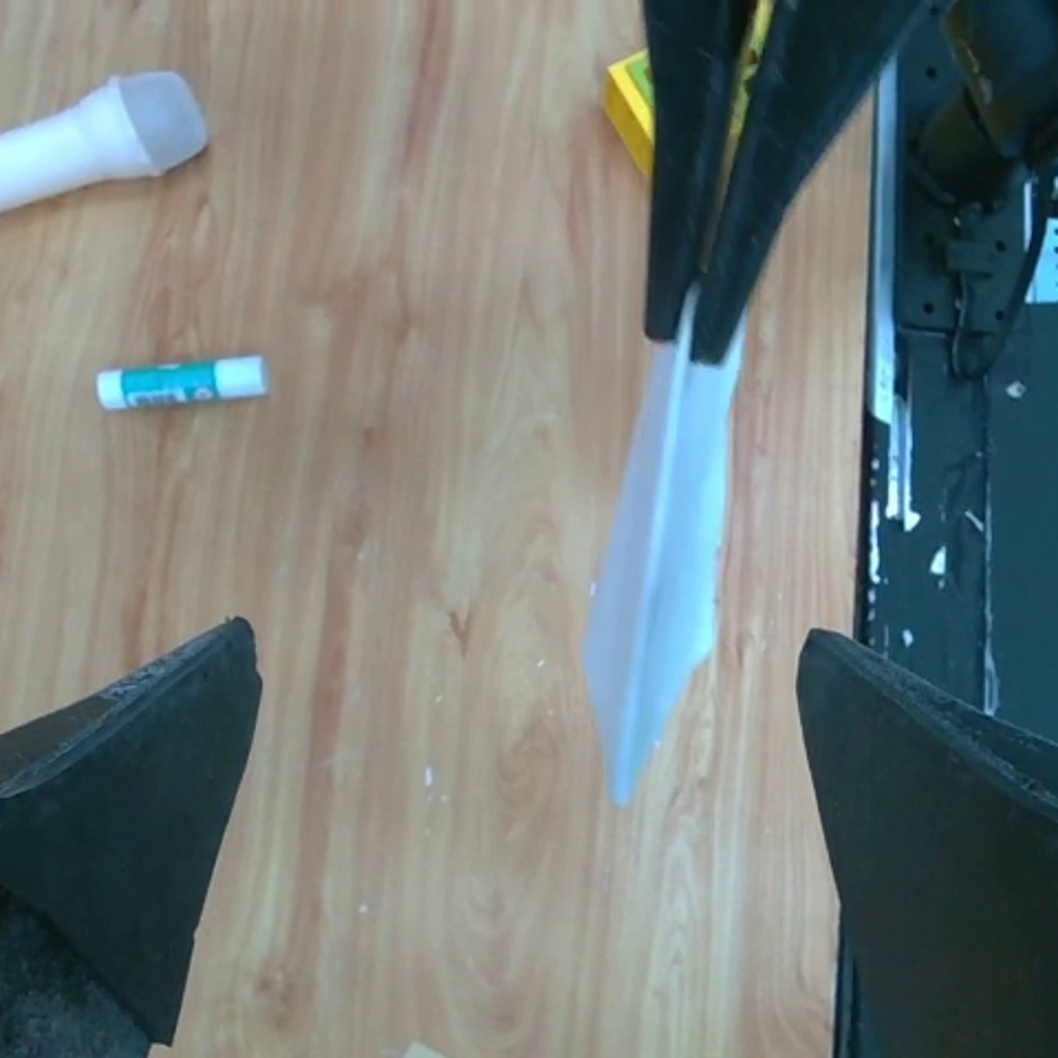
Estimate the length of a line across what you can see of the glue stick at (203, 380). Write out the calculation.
Actual size ≈ 8.4 cm
Endpoints: (98, 390), (267, 375)
Apparent size = √((267 − 98)² + (390 − 375)²) = 170 px
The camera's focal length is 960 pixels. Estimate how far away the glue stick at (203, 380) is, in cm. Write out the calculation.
Distance = focal length × actual size / apparent size = 960 × 8.4 / 170 = 47.4 cm
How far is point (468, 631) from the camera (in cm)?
48.6
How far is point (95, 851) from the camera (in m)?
0.09
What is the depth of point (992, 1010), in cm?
8.8
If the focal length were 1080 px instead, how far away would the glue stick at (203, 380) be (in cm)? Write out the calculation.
Distance = focal length × actual size / apparent size = 1080 × 8.4 / 170 = 53.4 cm
